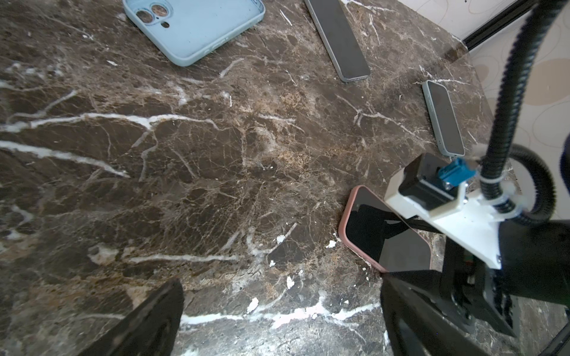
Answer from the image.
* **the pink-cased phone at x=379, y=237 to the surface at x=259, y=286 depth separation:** 6.6 cm
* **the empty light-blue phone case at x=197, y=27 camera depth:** 21.8 cm
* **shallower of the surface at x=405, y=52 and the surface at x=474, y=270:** The surface at x=474, y=270
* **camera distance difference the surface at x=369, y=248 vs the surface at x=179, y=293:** 14.3 cm
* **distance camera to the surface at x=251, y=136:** 21.5 cm
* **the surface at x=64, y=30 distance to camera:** 16.5 cm
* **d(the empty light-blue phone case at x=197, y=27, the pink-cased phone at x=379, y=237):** 30.9 cm
